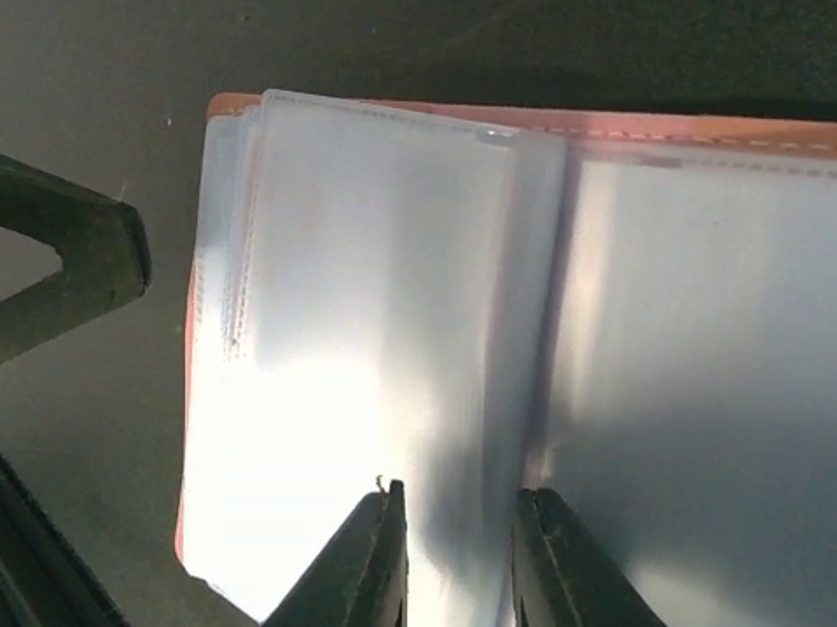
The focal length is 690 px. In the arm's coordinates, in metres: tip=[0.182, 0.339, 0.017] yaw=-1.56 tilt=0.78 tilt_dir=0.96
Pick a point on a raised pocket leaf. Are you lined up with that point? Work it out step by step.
Raised pocket leaf: pixel (465, 355)
Where the gripper would land, going straight down: (460, 526)
Gap right in the picture ≈ 0.002 m
Gap up in the picture ≈ 0.025 m
Picture right, in the arm's axes = (cos(yaw), sin(yaw)) = (cos(-1.56), sin(-1.56)) = (0.011, -1.000)
Picture up, in the arm's axes = (-sin(yaw), cos(yaw)) = (1.000, 0.011)
Move = gap right × picture right + gap up × picture up = 0.002 × (0.011, -1.000) + 0.025 × (1.000, 0.011) = (0.025, -0.002) m
Goal = tip + move = (0.182, 0.339) + (0.025, -0.002) = (0.207, 0.337) m
Distance to move = √(0.025² + (-0.002)²) = 0.025 m
Lined up (within 0.02 m)? 0.025 ≥ 0.02, so no
